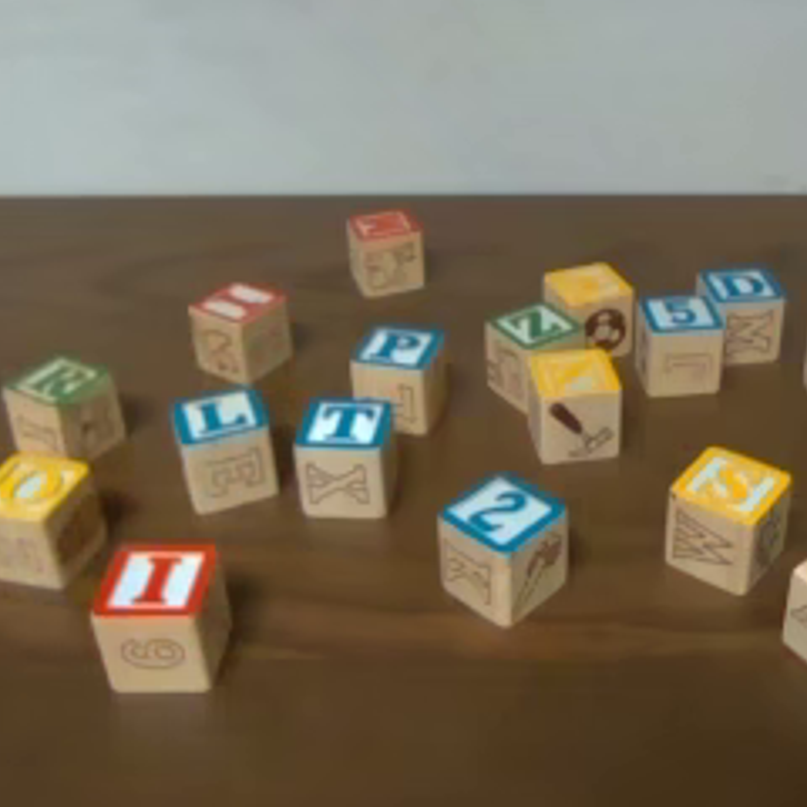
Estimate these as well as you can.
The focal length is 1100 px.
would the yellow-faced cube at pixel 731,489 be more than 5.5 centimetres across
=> No.
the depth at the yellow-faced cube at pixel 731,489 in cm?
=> About 34.5 centimetres from the camera.
